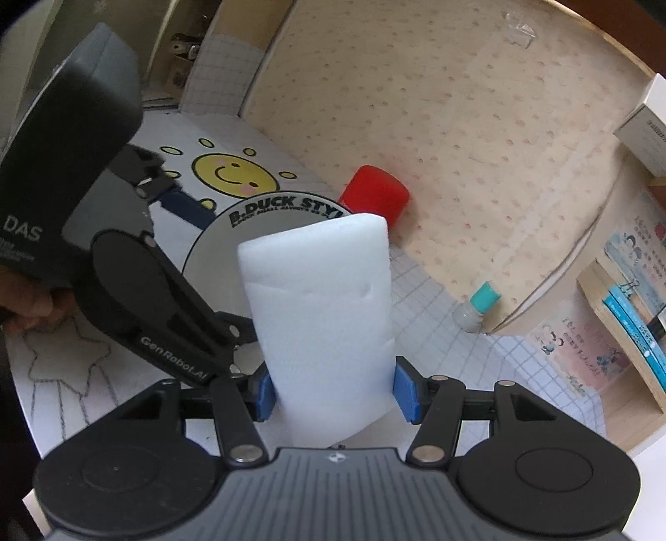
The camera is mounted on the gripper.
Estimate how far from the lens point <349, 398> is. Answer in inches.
The scene depth at point <349, 398> is 4.6in.
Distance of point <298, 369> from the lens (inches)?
Point <298, 369> is at a depth of 4.2in.
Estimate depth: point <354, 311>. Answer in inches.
Point <354, 311> sits 4.2in from the camera.
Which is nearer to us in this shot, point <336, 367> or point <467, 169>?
Weighing point <336, 367> against point <467, 169> for camera distance, the nearer is point <336, 367>.
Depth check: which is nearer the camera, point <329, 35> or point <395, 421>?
Looking at point <329, 35> and point <395, 421>, the camera sits closer to point <395, 421>.
